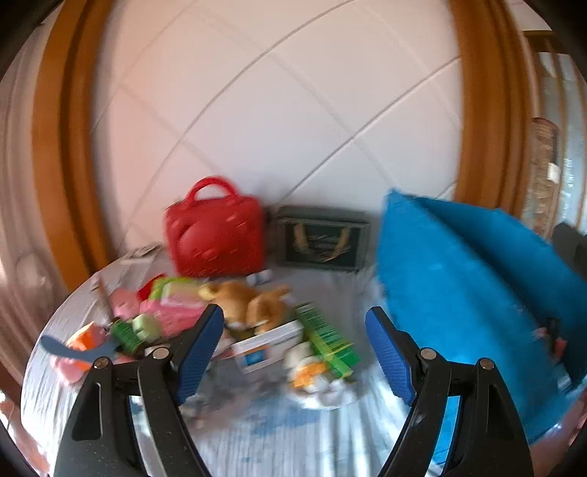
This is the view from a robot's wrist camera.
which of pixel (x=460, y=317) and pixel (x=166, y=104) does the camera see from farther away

Pixel (x=166, y=104).

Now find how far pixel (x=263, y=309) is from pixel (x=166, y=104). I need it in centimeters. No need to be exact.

74 centimeters.

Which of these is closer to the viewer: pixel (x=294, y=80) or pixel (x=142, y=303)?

Pixel (x=142, y=303).

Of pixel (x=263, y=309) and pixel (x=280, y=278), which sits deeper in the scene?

Pixel (x=280, y=278).

